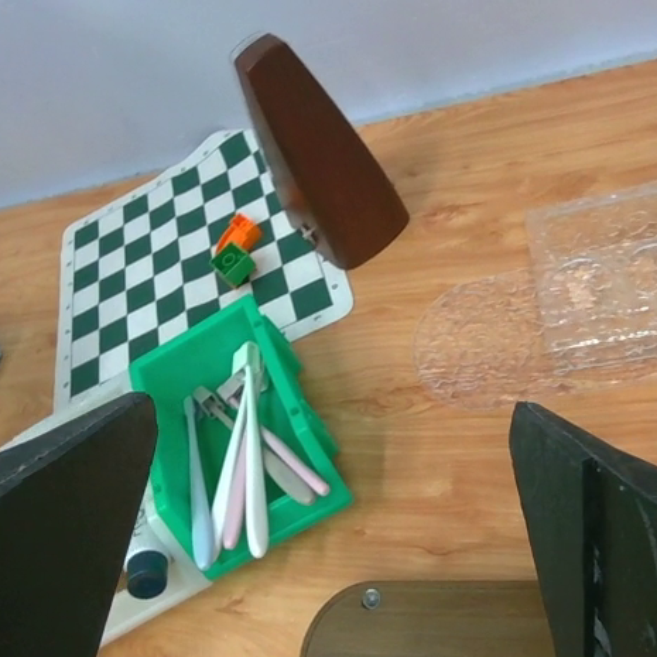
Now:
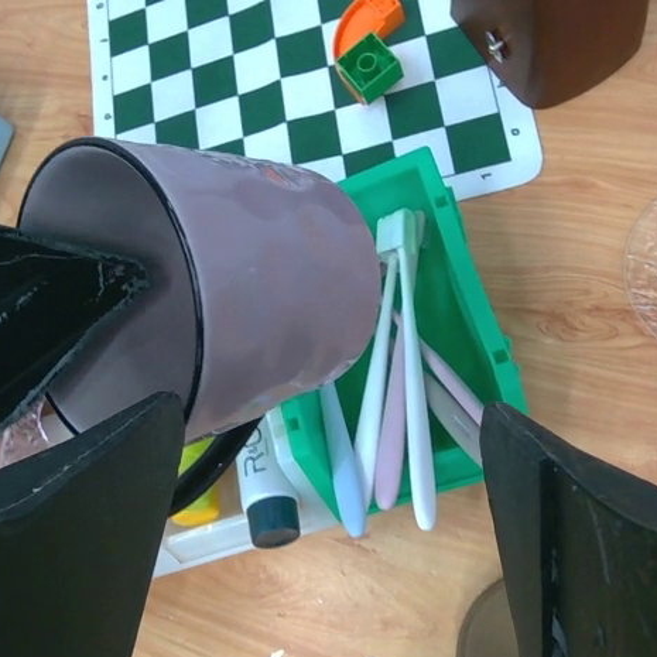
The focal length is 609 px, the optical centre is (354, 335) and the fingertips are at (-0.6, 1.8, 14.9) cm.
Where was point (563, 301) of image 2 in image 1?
[374, 389]
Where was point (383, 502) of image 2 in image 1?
[228, 541]
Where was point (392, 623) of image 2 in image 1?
out of view
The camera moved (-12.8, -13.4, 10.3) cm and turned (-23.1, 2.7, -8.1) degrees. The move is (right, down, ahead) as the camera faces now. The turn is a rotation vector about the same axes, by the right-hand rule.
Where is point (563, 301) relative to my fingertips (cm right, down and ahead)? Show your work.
Match in image 1: (374, 389)
Lens distortion: small
Without the rotation = (374, 389) rotated by (23.1, -2.7, 8.1) degrees = (355, 138)
Parallax in x = 355 − 563 = -208 px
Pixels from centre = 355 − 354 = 1 px
Depth = (focal length × move right − pixels from centre × move ahead) ÷ parallax = (609 × (-12.8) − 1 × 10.3) ÷ (-208) = (-7795.2 − 10.3) ÷ (-208) = -7805.5 ÷ (-208) = 37.5 cm
Right of the camera = (x − centre x) × depth ÷ focal length = (563 − 354) × 37.5 ÷ 609 = 12.9 cm
Down from the camera = (y − centre y) × depth ÷ focal length = (301 − 335) × 37.5 ÷ 609 = -2.1 cm
Offset = (right, down, depth) − fingertips = (12.9, -2.1, 37.5) − (-0.6, 1.8, 14.9) = (13.5, -3.9, 22.6) cm
Between the fingers? no
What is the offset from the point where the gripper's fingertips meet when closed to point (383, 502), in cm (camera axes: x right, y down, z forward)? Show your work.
Match in image 1: (228, 541)
Lens distortion: small
Without the rotation = (228, 541) rotated by (23.1, -2.7, 8.1) degrees = (194, 269)
Parallax in y = 269 − 502 = -233 px
Pixels from centre = 269 − 335 = -66 px
Depth = (focal length × move down − pixels from centre × move ahead) ÷ parallax = (609 × (-13.4) − (-66) × 10.3) ÷ (-233) = (-8160.6 − (-679.8)) ÷ (-233) = -7480.8 ÷ (-233) = 32.1 cm
Right of the camera = (x − centre x) × depth ÷ focal length = (383 − 354) × 32.1 ÷ 609 = 1.5 cm
Down from the camera = (y − centre y) × depth ÷ focal length = (502 − 335) × 32.1 ÷ 609 = 8.8 cm
Offset = (right, down, depth) − fingertips = (1.5, 8.8, 32.1) − (-0.6, 1.8, 14.9) = (2.1, 7.0, 17.2) cm
Between the fingers? no
